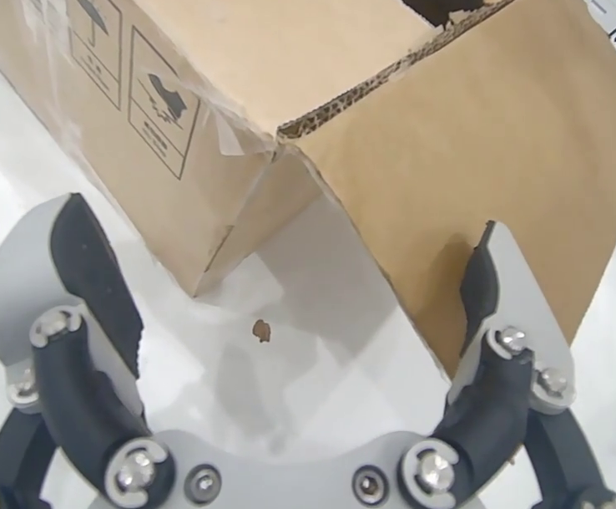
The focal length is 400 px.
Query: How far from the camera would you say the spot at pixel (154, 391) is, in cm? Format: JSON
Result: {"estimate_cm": 22.1}
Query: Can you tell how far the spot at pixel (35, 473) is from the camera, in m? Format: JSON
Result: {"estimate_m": 0.080}
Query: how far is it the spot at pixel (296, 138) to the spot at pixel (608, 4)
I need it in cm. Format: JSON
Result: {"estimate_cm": 324.2}
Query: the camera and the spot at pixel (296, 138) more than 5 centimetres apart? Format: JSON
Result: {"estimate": true}
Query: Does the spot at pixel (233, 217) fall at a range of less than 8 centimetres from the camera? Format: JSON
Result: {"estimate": false}
